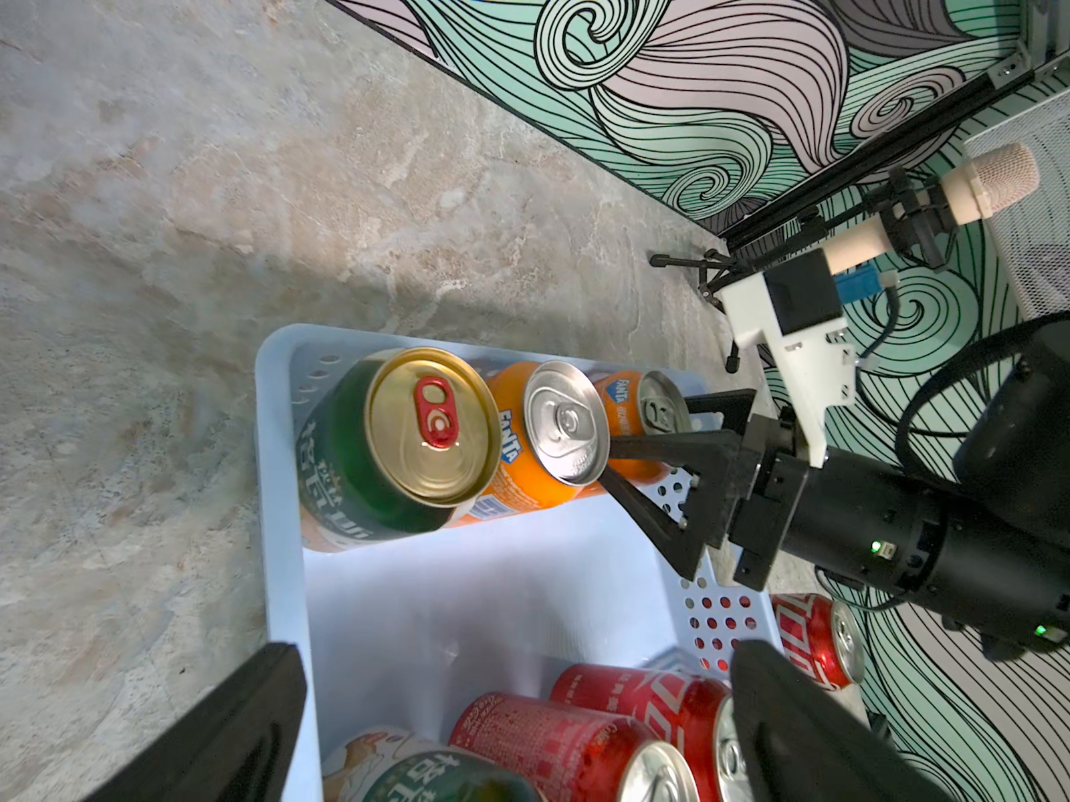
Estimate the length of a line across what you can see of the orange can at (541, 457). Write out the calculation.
Physical size ~ 6.5 cm
Edges: (534, 510), (556, 360)
Size in pixels = sqrt((556 - 534)**2 + (510 - 360)**2) = 152 px
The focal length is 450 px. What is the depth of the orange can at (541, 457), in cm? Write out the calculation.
Depth = focal length * physical size / size in pixels = 450 * 6.5 / 152 = 19.2 cm
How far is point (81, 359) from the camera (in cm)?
19.2
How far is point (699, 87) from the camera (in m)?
0.53
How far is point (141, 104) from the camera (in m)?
0.23
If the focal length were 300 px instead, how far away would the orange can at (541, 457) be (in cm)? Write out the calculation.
Depth = focal length * physical size / size in pixels = 300 * 6.5 / 152 = 12.8 cm
